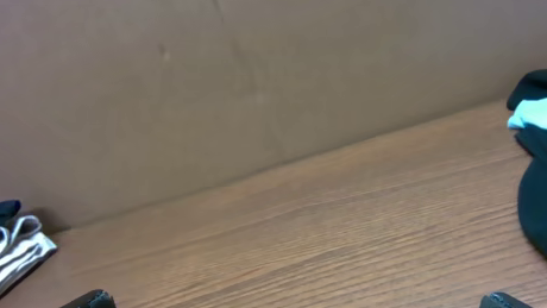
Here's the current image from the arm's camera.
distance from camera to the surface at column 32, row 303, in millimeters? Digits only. 550
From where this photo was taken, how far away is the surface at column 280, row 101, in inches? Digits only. 23.7
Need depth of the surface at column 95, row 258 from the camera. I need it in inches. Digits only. 24.0
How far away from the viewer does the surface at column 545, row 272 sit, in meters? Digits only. 0.279
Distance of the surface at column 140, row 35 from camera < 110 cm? Yes
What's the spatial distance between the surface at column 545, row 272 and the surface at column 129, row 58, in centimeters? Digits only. 56.8
